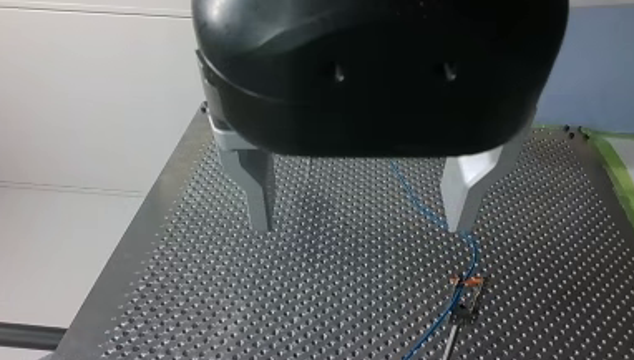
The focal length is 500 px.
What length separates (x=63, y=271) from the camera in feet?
5.232

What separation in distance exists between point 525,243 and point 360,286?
0.906 ft

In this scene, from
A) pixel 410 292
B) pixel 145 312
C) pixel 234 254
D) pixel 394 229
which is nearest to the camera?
pixel 145 312

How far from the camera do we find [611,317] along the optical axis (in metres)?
0.657

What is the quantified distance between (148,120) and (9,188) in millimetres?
680

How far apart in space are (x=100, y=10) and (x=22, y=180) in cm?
80.2

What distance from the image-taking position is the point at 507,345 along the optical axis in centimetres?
61.5

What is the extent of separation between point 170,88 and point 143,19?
0.223m

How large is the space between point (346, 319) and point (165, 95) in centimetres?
122.2

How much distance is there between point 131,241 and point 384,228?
382mm

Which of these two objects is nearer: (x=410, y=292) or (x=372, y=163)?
(x=410, y=292)

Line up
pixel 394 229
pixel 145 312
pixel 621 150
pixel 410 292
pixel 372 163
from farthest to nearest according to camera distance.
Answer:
pixel 621 150, pixel 372 163, pixel 394 229, pixel 410 292, pixel 145 312

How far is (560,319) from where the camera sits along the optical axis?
2.136 feet

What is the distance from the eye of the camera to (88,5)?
1.503m

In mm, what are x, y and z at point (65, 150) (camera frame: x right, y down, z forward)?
(-894, -106, 1816)

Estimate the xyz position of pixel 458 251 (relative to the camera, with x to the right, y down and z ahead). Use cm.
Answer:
(21.2, 10.7, 75.0)

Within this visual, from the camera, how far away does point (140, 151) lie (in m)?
1.789

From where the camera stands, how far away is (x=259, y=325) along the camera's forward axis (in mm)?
630

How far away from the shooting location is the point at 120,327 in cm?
62.2

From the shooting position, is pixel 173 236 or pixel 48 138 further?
pixel 48 138

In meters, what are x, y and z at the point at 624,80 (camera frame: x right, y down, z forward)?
(0.717, -0.232, 1.179)

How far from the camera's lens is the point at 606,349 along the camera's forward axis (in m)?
0.616

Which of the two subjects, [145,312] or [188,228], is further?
[188,228]
